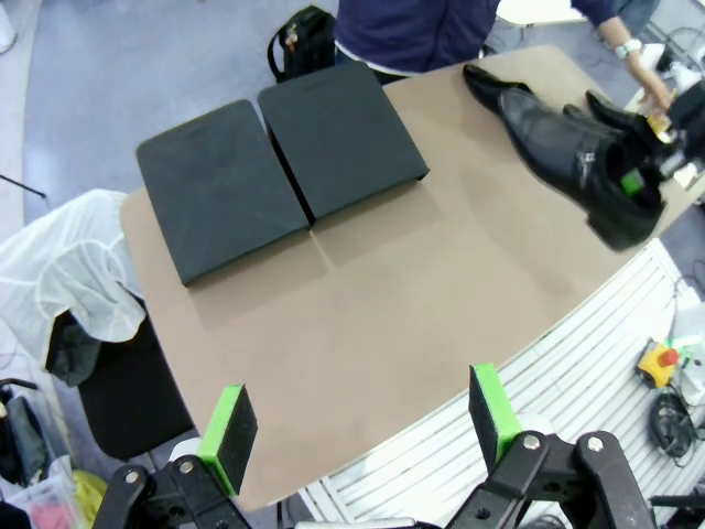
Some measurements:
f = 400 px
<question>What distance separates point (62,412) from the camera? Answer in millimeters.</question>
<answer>1336 mm</answer>
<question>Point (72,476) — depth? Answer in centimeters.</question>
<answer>106.3 cm</answer>
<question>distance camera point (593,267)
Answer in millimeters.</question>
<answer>674 mm</answer>
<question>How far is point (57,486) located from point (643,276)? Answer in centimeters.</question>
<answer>200.4 cm</answer>
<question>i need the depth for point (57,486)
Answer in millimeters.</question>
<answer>1026 mm</answer>
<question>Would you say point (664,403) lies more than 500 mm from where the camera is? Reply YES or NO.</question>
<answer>YES</answer>
